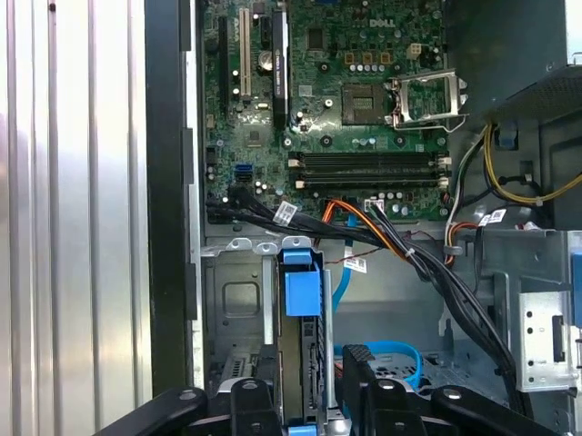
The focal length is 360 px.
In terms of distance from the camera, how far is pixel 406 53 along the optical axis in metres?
0.363

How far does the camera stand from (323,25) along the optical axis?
0.362m

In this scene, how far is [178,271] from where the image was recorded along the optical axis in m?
0.196

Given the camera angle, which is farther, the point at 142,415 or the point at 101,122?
the point at 101,122

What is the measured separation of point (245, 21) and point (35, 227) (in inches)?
11.57

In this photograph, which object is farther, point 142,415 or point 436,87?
point 436,87

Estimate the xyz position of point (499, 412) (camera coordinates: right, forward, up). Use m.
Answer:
(0.060, 0.102, -0.054)

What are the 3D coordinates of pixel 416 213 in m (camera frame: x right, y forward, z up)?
(0.128, 0.364, 0.010)

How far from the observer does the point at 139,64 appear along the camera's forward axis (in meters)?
0.370

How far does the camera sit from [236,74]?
348 mm

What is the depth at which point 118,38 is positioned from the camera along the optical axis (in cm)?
37.0

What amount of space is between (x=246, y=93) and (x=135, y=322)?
0.253m

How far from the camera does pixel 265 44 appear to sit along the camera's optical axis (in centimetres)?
35.1

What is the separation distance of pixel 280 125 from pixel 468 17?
0.680 feet

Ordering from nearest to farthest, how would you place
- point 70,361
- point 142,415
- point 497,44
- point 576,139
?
point 142,415, point 497,44, point 576,139, point 70,361

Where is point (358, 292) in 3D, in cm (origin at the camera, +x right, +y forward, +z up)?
(7.2, 37.7, -7.3)

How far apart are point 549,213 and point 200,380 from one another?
1.211 ft

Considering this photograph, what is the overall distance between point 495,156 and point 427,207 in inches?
3.80

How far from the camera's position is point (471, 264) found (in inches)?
12.33

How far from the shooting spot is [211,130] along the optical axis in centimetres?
35.2

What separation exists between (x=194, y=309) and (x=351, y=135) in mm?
240

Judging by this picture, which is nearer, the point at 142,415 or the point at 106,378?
the point at 142,415

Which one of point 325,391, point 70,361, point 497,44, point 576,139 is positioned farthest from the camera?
point 70,361
